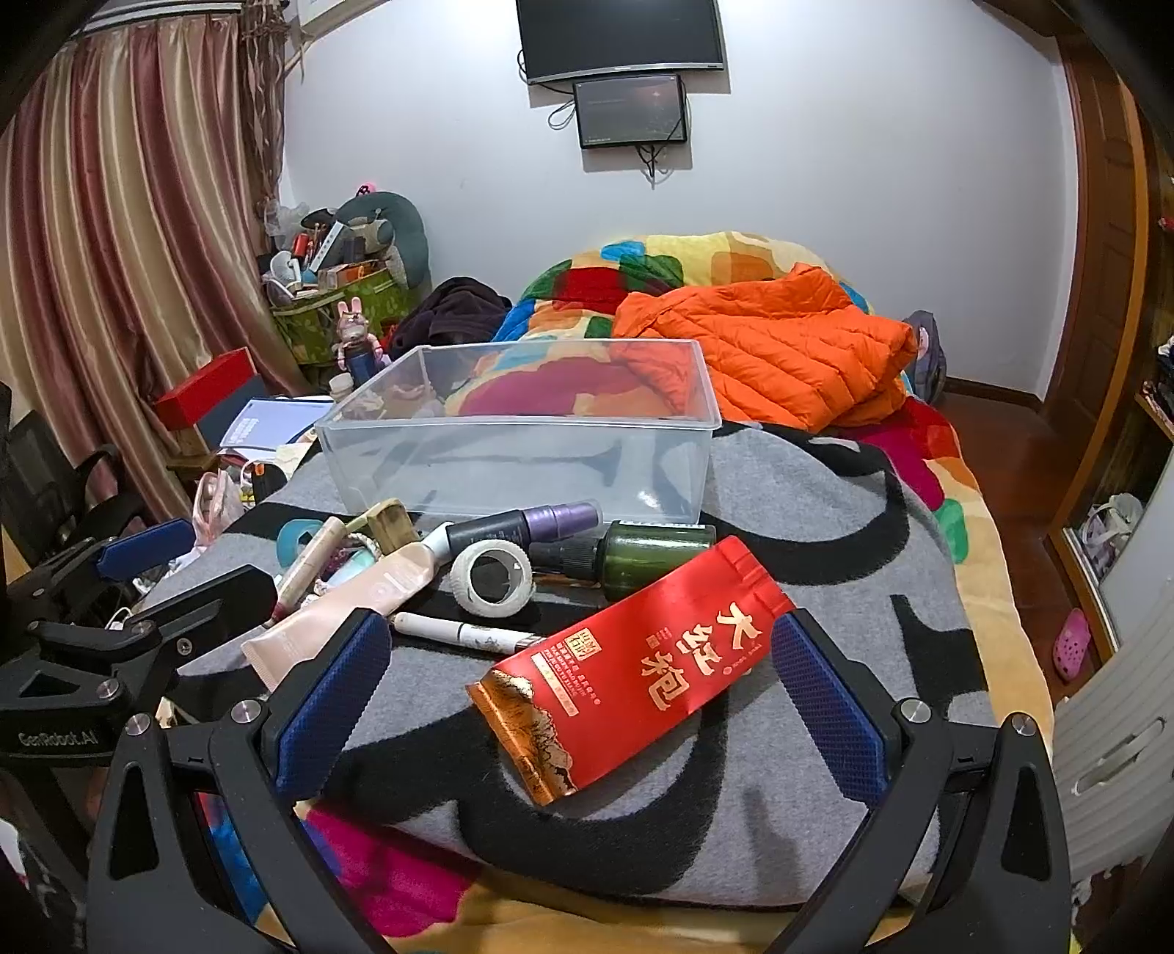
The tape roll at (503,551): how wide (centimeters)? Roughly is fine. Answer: That'd be about 4 cm.
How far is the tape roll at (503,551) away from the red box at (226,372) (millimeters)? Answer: Around 1155 mm.
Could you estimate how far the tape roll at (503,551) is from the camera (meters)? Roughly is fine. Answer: It's about 0.21 m away.
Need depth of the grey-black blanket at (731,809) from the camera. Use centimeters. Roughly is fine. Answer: The camera is 13 cm from the grey-black blanket at (731,809).
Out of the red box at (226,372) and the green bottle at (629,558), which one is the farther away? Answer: It's the red box.
